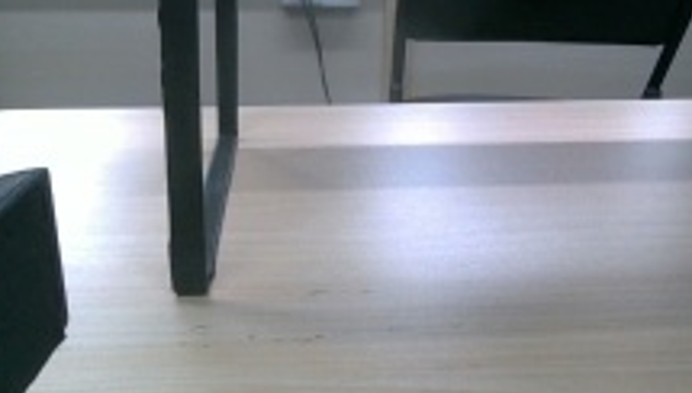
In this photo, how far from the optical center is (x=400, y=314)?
235 millimetres

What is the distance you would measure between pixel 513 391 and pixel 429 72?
1.364 m

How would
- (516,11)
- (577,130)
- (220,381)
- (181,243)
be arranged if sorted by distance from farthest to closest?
(516,11)
(577,130)
(181,243)
(220,381)

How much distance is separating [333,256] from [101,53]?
1.333m

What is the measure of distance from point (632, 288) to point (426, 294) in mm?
77

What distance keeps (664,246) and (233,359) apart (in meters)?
0.190

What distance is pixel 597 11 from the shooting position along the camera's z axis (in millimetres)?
1010

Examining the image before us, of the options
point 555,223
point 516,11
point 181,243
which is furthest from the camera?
point 516,11

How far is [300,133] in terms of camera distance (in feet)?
1.515

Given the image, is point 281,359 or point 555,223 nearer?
point 281,359

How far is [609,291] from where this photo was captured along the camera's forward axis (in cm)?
25.5

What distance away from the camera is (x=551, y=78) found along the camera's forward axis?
1.543m

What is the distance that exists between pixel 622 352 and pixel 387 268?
88 mm

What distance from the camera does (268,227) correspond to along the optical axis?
306 millimetres

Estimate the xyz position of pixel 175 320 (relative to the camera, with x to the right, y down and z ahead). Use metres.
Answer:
(-0.055, 0.040, 0.227)

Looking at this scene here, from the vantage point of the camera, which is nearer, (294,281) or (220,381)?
(220,381)

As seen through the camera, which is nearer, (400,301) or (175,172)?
(175,172)

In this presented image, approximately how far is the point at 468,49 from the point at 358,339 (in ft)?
4.480

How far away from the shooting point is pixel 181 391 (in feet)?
0.630

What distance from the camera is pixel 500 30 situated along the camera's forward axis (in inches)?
40.10

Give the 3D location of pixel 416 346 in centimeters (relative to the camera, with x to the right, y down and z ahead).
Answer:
(2.1, 4.5, 21.7)

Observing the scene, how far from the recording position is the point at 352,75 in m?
1.571

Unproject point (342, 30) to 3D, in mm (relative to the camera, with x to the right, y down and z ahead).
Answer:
(-8, -367, 1529)
